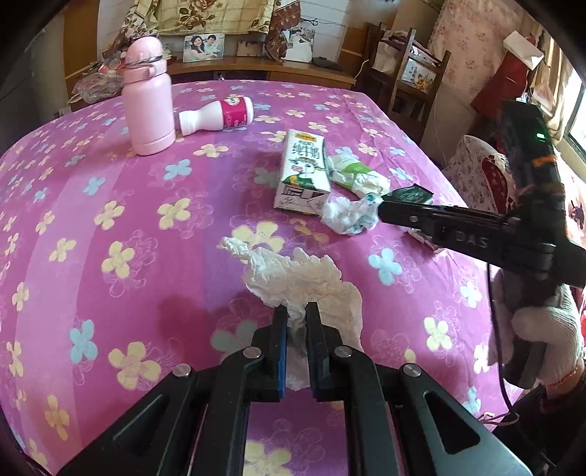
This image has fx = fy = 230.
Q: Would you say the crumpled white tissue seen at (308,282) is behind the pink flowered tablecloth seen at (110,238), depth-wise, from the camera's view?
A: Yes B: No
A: B
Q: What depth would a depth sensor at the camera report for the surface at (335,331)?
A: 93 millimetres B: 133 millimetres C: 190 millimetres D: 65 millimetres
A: A
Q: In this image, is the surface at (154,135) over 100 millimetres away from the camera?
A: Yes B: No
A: A
